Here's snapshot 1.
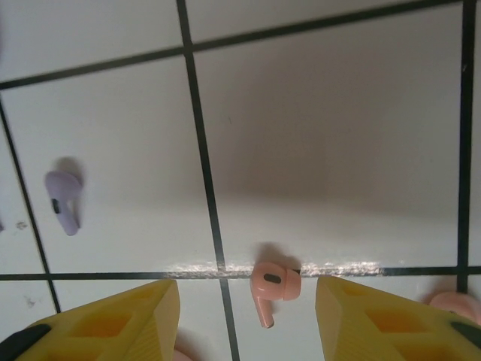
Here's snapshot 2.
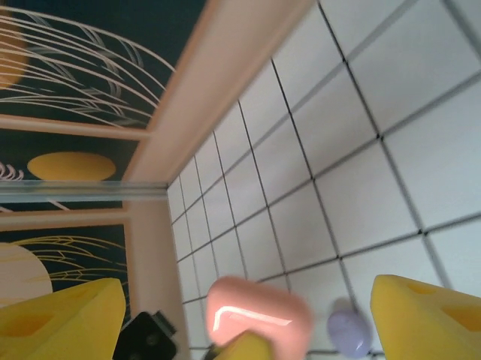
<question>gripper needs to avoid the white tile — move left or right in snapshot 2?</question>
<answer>left</answer>
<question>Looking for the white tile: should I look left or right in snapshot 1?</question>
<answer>right</answer>
